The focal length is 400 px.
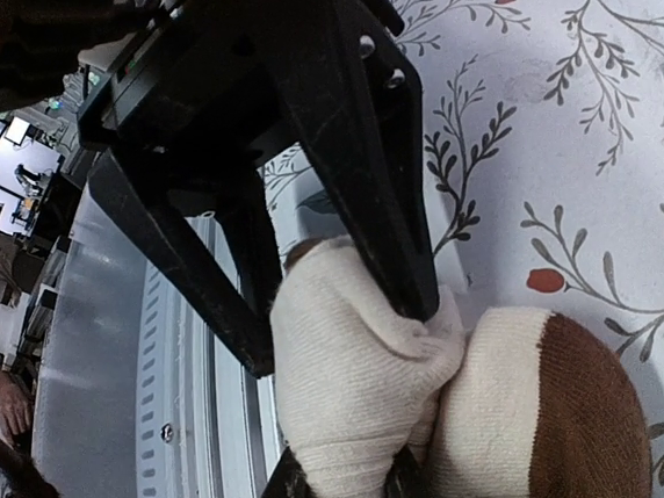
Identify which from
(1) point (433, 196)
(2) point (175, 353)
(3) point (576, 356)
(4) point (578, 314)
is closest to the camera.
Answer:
(3) point (576, 356)

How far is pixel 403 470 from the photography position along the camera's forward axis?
75 mm

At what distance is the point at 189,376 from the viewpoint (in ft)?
0.61

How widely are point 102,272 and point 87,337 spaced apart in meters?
0.07

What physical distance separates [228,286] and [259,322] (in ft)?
0.05

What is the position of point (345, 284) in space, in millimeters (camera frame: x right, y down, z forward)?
(3, 7, 82)

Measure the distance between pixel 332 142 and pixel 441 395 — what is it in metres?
0.06

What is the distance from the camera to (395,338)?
7.8 cm

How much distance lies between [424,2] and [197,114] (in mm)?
150

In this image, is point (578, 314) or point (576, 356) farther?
point (578, 314)

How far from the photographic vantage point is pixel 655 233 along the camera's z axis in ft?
0.26

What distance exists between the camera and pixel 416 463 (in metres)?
0.08

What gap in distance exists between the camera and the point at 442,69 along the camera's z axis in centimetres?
15.2

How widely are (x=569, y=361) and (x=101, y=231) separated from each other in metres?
0.50

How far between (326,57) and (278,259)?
77 mm

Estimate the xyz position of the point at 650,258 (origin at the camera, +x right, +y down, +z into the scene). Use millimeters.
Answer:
(80, 2, 78)

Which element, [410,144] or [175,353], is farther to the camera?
[175,353]

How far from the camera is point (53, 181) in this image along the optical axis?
9.965ft

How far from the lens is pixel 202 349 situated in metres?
0.19

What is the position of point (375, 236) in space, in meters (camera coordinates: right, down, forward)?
(0.009, -0.003, 0.080)

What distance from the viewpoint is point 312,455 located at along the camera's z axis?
72 millimetres

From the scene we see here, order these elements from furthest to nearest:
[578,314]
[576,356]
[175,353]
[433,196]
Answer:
[175,353] > [433,196] > [578,314] > [576,356]
